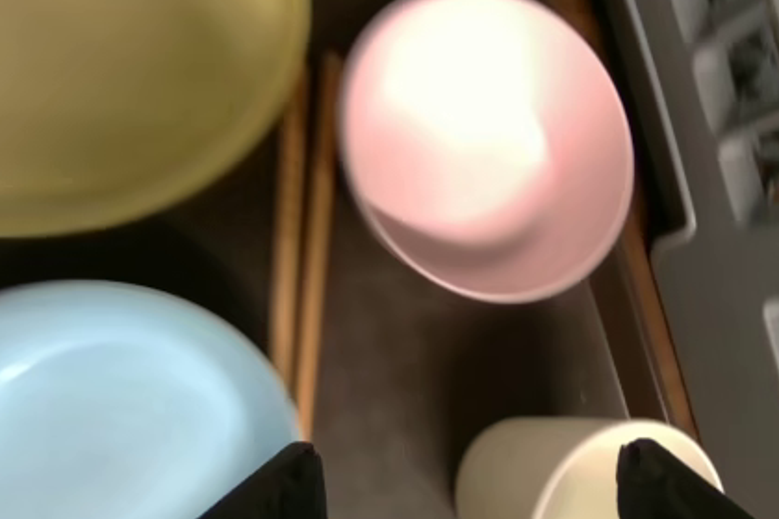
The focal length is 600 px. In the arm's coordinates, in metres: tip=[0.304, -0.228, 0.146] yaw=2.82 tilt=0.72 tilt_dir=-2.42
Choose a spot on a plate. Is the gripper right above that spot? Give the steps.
Plate: pixel (80, 406)
Going straight down, the gripper lands at: (304, 398)
Error right in the picture: about -0.074 m
Error up in the picture: about -0.002 m
Picture right, in the arm's axes = (cos(yaw), sin(yaw)) = (cos(2.82), sin(2.82)) = (-0.949, 0.316)
Picture up, in the arm's axes = (-sin(yaw), cos(yaw)) = (-0.316, -0.949)
Move = error right * picture right + error up * picture up = -0.074 * (-0.949, 0.316) + (-0.002) * (-0.316, -0.949) = (0.071, -0.021) m
New position = tip + move = (0.304, -0.228) + (0.071, -0.021) = (0.375, -0.249) m
Distance to move = sqrt(0.071^2 + (-0.021)^2) = 0.074 m
Lined up (within 0.02 m)? 0.074 >= 0.02, so no
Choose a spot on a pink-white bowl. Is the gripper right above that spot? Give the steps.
Pink-white bowl: pixel (485, 128)
Going straight down, the gripper lands at: (304, 398)
Error right in the picture: about 0.072 m
Error up in the picture: about 0.117 m
Picture right, in the arm's axes = (cos(yaw), sin(yaw)) = (cos(2.82), sin(2.82)) = (-0.949, 0.316)
Picture up, in the arm's axes = (-sin(yaw), cos(yaw)) = (-0.316, -0.949)
Move = error right * picture right + error up * picture up = 0.072 * (-0.949, 0.316) + 0.117 * (-0.316, -0.949) = (-0.105, -0.088) m
New position = tip + move = (0.304, -0.228) + (-0.105, -0.088) = (0.199, -0.316) m
Distance to move = sqrt((-0.105)^2 + (-0.088)^2) = 0.137 m
Lined up (within 0.02 m)? 0.137 >= 0.02, so no
